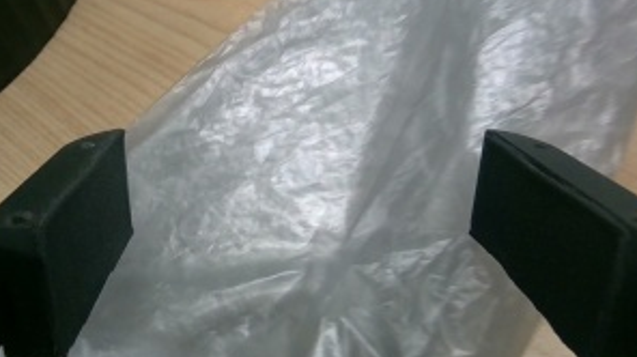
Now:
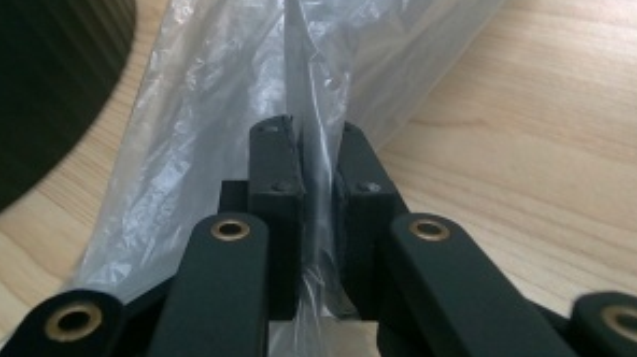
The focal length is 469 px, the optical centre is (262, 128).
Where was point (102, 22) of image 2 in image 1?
out of view
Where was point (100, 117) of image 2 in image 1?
[38, 58]
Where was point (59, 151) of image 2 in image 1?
out of view
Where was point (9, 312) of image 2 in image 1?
out of view
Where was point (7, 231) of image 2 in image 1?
out of view
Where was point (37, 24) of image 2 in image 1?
out of view
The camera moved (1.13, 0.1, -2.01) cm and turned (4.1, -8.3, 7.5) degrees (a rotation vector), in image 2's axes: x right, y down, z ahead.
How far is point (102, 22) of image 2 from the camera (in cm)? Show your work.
Same point in image 1: out of view, so can't triangulate
Estimated depth ≈ 18.2 cm
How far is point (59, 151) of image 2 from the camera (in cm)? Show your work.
Same point in image 1: out of view, so can't triangulate
Estimated depth ≈ 17.9 cm
